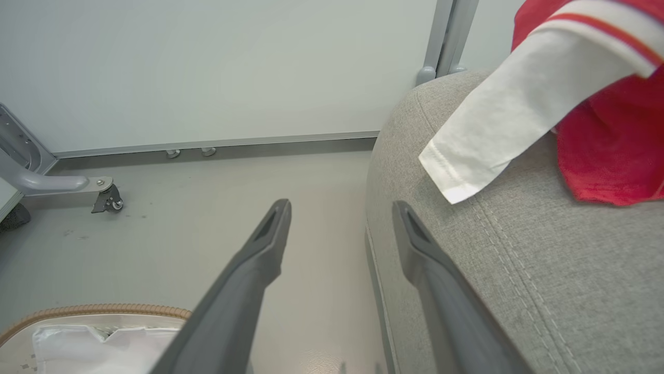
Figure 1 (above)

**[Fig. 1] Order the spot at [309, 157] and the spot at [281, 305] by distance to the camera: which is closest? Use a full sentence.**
Of the spot at [309, 157] and the spot at [281, 305], the one in front from the camera's view is the spot at [281, 305].

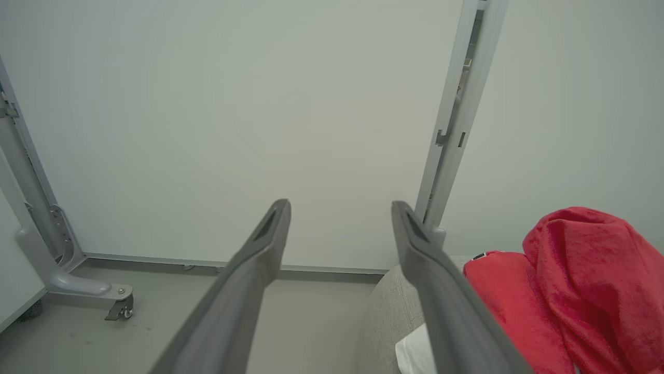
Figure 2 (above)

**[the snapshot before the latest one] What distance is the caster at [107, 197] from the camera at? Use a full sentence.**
The camera is separated from the caster at [107, 197] by 57.5 centimeters.

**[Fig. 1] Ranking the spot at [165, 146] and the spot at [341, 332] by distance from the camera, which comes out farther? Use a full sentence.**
From the camera's viewpoint, the farther of the spot at [165, 146] and the spot at [341, 332] is the spot at [165, 146].

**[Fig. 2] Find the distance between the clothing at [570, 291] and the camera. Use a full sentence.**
Measured from the camera, the clothing at [570, 291] is 20.5 centimeters away.

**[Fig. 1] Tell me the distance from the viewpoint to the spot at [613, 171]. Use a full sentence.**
The camera depth at the spot at [613, 171] is 15.2 centimeters.

